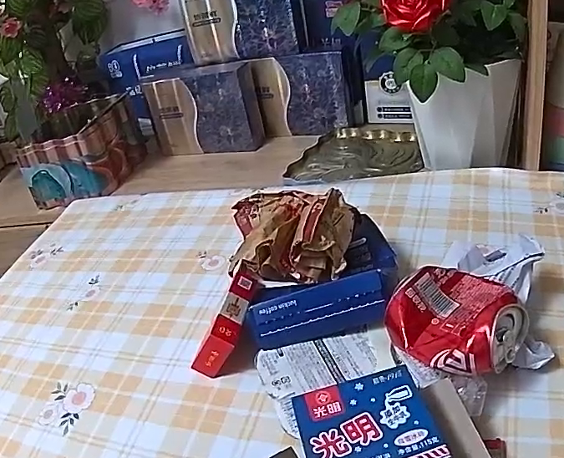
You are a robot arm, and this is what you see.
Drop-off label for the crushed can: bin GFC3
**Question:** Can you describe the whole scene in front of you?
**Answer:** A table with a checked, flowered cloth holds a pile of used packaging, including blue and red boxes, a crumpled brown wrapper, a crushed red can and some crumpled white material. Behind it, a wooden surface holds more boxes, a scalloped metal dish and potted plants with flowers.

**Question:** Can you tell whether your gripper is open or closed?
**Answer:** No, your gripper can't be seen in this view, so it isn't possible to tell.

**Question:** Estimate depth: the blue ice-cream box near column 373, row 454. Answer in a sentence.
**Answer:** In camera coordinates, the blue ice-cream box near column 373, row 454 has a depth of 28.2 centimeters.

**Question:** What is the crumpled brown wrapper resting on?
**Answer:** The blue luckin coffee box

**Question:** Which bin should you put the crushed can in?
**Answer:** Bin GFC3

